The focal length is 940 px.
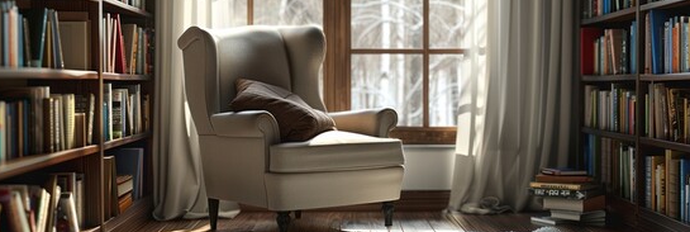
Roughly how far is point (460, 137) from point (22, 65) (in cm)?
256

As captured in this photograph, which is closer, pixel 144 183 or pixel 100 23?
pixel 100 23

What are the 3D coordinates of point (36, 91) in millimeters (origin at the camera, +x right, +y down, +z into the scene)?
(-1061, -83, 3275)

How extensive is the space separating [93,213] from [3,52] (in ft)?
3.51

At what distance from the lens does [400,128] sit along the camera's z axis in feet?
17.3

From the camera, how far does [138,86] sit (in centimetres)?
470

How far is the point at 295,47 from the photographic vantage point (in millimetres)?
4866

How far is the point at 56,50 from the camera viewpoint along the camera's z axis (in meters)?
3.43

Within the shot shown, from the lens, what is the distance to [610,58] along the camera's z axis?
183 inches

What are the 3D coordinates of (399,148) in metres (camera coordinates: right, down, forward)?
(0.25, 0.15, 4.40)

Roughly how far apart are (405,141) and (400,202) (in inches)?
13.5

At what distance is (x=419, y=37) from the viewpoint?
5.27 meters

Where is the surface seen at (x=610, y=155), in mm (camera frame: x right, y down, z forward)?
(1324, 196, 4659)

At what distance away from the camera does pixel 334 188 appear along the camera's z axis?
423 cm

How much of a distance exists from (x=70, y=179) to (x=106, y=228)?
447 mm

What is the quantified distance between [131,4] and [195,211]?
114 centimetres

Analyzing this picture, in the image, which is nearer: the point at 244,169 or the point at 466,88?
the point at 244,169

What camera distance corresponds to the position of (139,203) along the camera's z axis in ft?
15.7

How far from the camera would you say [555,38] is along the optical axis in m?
5.02

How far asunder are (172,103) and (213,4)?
561 mm

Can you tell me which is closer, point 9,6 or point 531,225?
point 9,6

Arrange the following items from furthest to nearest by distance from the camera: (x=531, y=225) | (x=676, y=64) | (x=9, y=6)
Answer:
(x=531, y=225), (x=676, y=64), (x=9, y=6)

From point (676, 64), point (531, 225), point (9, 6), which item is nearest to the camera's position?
point (9, 6)
